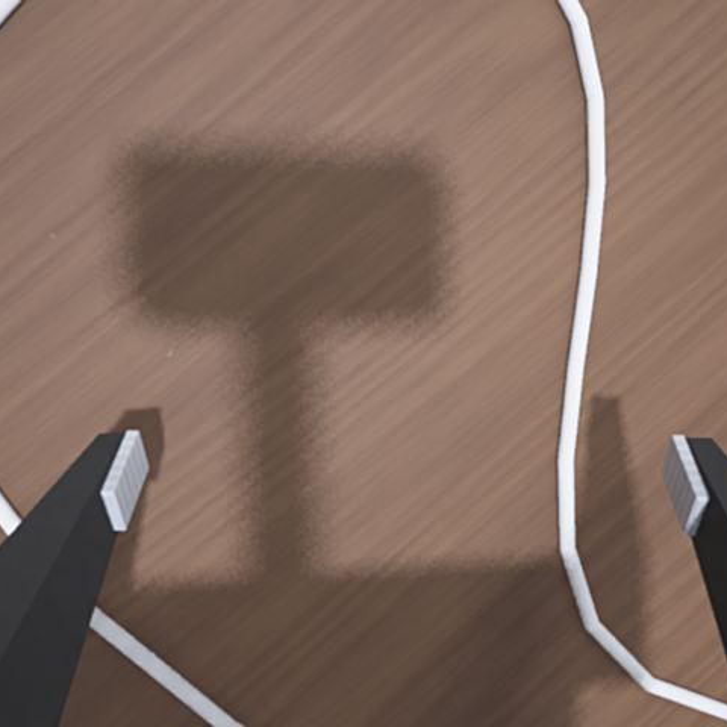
- Compute the lateral displacement of the point at [664, 356] from the center of the fingertips.
- 6.1cm right
- The point at [197, 309] sits on which side of the fingers, left or right?
- Left
- fingertips to the point at [347, 529] under 2cm? True or false?
- False
- Give the along-axis distance from the fingertip plane to the point at [197, 309].
- About 3.2cm
- With 3cm more along my pointing direction, would I still be short of the point at [664, 356]? True or false?
- True
